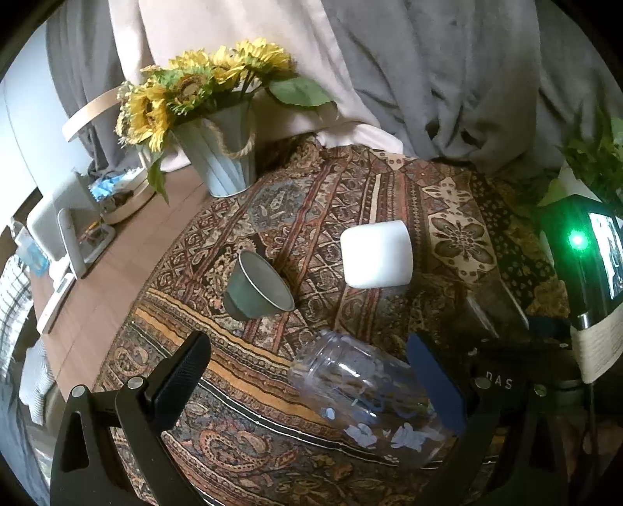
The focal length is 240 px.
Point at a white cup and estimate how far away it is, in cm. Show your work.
Pixel: (375, 255)
Edge pixels: (342, 260), (412, 251)
Size in pixels = sqrt((412 - 342)^2 + (260 - 251)^2) = 71 px
Actual size ≈ 6.6 cm
Depth = focal length * actual size / size in pixels = 240 * 6.6 / 71 = 22.3 cm
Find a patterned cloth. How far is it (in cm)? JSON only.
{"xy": [272, 459], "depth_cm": 15.3}
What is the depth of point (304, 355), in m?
0.157
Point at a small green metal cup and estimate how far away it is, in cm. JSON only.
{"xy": [256, 286], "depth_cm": 19.9}
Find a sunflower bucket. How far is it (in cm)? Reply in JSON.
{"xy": [226, 155], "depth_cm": 32.5}
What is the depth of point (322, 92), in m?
0.299
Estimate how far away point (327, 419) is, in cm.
13.9
